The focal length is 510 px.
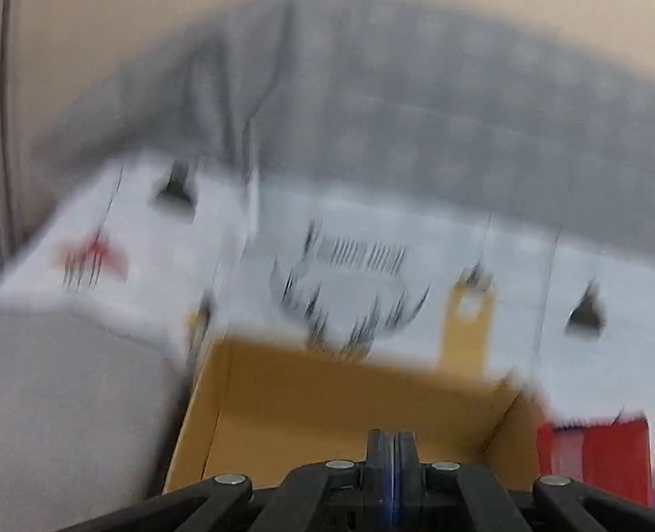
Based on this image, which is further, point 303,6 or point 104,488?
point 303,6

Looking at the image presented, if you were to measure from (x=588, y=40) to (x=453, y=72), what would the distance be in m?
0.29

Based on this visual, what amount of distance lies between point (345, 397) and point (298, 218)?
24.7 cm

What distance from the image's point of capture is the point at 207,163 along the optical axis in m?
0.60

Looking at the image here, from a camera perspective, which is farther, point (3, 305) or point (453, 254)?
point (453, 254)

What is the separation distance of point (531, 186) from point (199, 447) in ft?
1.63

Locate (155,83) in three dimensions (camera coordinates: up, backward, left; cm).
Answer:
(23.3, -58.7, 22.2)

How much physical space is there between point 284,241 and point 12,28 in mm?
644

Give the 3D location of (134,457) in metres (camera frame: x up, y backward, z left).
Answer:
(-0.122, -0.302, 0.131)

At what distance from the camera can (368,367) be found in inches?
16.69

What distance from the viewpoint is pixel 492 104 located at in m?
0.59

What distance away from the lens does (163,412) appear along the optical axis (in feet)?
1.15

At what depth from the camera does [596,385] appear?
60.0 cm

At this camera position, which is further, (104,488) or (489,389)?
(489,389)

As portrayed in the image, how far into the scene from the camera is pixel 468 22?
56.8 cm

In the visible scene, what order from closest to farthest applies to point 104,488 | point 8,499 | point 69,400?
point 8,499, point 104,488, point 69,400

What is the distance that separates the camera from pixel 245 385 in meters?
0.44

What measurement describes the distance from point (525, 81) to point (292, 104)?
29.1cm

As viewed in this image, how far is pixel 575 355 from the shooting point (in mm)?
613

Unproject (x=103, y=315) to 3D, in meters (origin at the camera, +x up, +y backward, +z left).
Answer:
(-0.035, -0.367, 0.176)

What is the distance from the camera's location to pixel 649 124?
23.18 inches

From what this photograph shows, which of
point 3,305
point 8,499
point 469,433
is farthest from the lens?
point 469,433

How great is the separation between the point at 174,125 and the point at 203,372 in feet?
1.18
